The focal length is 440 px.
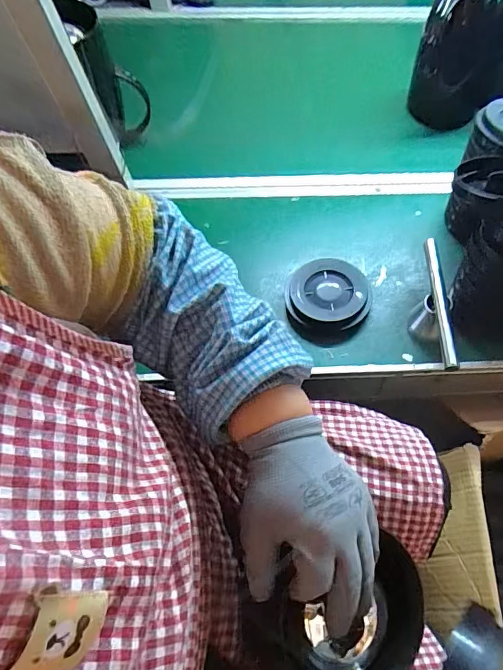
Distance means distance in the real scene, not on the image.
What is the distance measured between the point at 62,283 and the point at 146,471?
5.00 inches

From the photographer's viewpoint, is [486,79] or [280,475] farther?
[486,79]

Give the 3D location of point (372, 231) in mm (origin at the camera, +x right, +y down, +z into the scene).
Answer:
(206, -160, 705)

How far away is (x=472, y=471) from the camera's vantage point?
1.678 feet

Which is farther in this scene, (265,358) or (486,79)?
(486,79)

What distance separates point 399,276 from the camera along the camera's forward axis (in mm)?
651

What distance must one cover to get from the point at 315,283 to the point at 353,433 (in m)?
0.265

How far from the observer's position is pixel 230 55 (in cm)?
111.2

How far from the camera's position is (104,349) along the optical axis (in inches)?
11.49

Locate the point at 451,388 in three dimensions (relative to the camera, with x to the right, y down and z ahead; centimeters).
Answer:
(34.1, 9.4, 67.7)

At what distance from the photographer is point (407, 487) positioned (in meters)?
0.390

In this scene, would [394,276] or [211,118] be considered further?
[211,118]

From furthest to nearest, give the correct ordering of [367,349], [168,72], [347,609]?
1. [168,72]
2. [367,349]
3. [347,609]

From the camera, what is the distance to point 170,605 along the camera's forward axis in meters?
0.266

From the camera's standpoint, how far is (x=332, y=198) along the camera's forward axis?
747 mm

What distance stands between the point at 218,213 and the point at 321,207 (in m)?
0.168

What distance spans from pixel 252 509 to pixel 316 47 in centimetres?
103.6

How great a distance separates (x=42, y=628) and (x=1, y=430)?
0.289 feet

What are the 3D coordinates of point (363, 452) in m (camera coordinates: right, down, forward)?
(0.116, 0.119, 0.409)

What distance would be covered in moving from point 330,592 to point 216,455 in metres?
0.180

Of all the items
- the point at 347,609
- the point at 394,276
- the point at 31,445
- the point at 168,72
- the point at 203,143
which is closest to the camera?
the point at 31,445

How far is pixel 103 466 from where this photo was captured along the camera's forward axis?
9.79 inches

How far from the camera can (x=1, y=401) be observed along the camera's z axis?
0.749 ft
